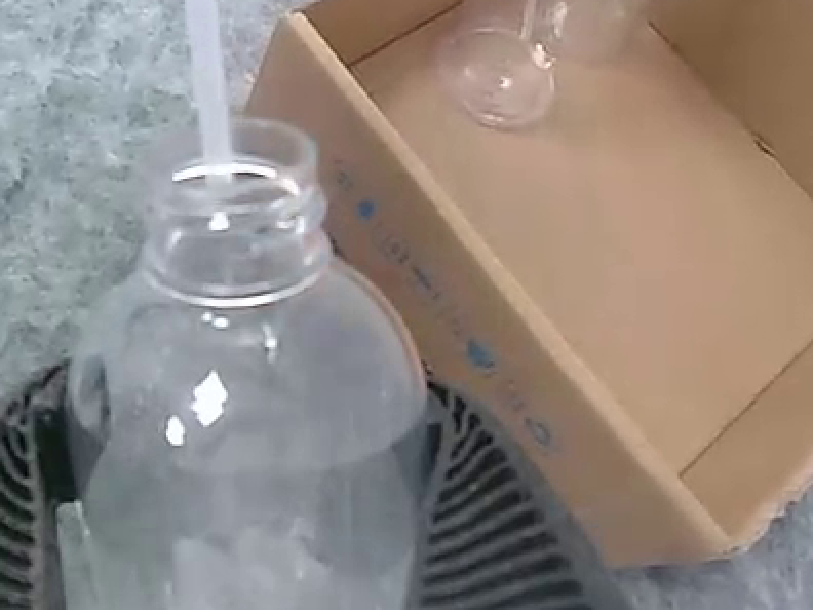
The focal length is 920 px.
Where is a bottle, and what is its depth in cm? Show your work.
Position in the image: (251, 385)
Opposite edges: (72, 422), (423, 422)
Size in pixels = 423 - 72 = 351 px
Real size: about 4.4 cm
Depth = focal length * real size / size in pixels = 920 * 4.4 / 351 = 11.5 cm
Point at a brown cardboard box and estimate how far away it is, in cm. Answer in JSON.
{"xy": [674, 278], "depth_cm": 28.6}
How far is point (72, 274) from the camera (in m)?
0.24
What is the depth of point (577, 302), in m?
0.27
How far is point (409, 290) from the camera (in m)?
0.24
